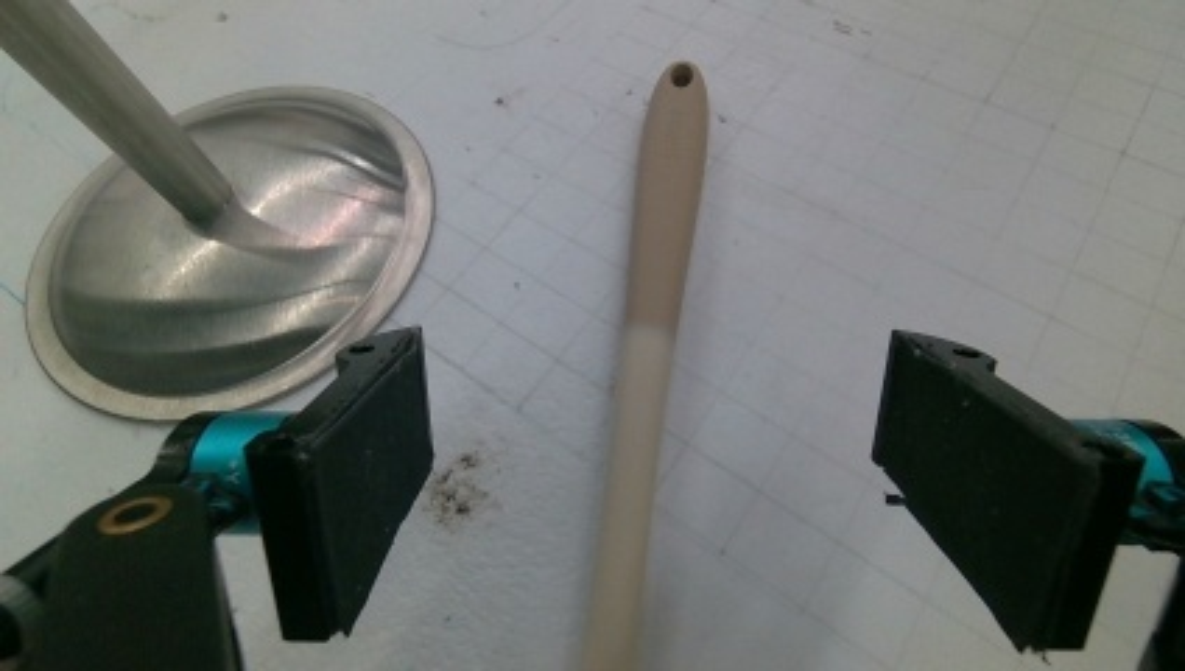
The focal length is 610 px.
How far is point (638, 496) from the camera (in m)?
0.170
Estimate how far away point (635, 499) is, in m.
0.170
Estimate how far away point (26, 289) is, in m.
0.214
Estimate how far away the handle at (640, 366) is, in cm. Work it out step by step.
Actual span ≈ 1.6 cm
Endpoints: (619, 364), (671, 370)
Apparent span = √((671 - 619)² + (370 - 364)²) = 52 px
Distance from the camera = focal length · actual span / apparent span = 610 · 1.6 / 52 = 18.8 cm
